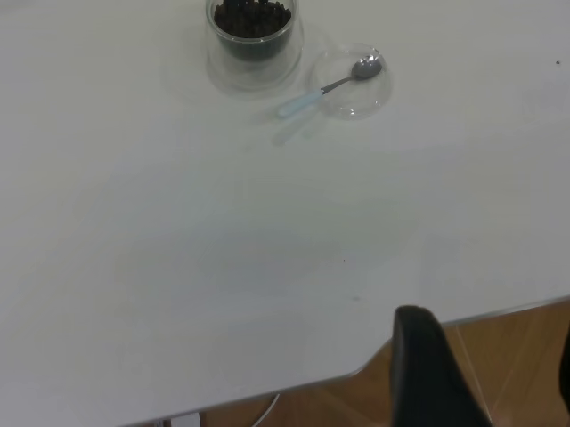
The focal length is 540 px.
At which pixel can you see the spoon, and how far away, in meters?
[304,103], 0.568 meters

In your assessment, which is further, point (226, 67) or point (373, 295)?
point (226, 67)

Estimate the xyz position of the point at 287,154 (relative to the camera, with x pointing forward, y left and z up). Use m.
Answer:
(0.543, 0.004, 0.066)

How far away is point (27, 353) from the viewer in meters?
0.462

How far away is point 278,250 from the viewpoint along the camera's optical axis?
0.501 meters

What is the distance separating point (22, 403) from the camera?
44.6 cm

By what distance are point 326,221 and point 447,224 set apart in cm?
11.3

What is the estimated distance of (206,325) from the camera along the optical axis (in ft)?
1.552

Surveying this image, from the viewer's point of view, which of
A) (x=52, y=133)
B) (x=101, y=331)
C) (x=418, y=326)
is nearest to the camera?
(x=418, y=326)

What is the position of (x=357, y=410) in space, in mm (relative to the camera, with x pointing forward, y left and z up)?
(1142, -138, -398)

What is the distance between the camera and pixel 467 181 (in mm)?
529

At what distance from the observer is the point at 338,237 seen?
506mm

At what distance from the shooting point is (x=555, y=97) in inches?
22.29

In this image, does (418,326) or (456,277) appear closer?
(418,326)

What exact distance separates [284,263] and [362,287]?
7.4cm

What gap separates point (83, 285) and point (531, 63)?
50.4 centimetres

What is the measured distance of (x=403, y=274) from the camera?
0.492m

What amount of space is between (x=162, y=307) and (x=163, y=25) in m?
0.324
